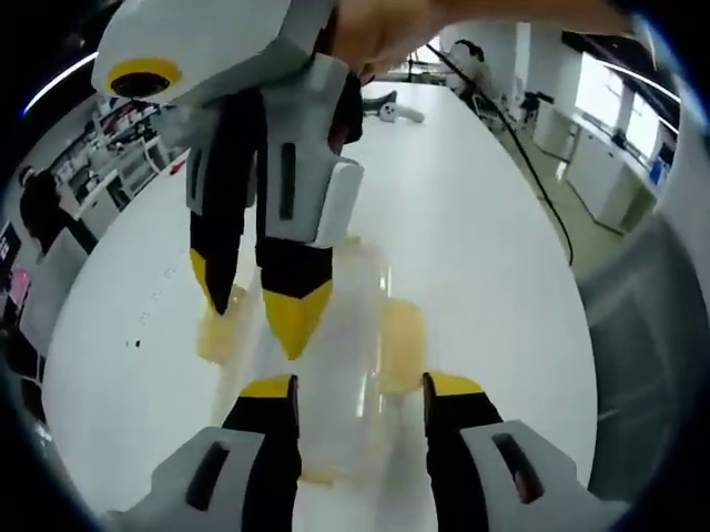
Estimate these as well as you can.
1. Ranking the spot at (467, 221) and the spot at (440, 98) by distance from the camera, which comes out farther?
spot at (440, 98)
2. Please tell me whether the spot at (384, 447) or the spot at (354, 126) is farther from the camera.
spot at (384, 447)
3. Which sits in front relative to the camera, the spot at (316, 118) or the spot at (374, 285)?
spot at (316, 118)
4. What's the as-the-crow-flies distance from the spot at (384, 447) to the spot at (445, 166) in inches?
17.9
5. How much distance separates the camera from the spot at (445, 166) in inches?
16.2
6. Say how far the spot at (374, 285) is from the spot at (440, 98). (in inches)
45.3
